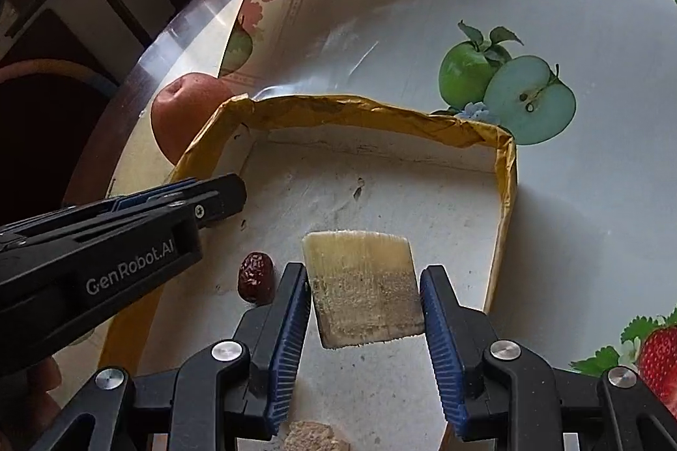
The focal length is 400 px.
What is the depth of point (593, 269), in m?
0.176
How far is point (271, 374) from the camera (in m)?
0.075
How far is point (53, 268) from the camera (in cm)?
6.4
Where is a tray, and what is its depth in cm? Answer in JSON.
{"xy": [502, 173], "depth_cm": 18.6}
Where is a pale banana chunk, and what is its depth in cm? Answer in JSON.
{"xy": [363, 289], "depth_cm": 11.1}
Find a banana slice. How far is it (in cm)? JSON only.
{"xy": [316, 448], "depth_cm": 15.7}
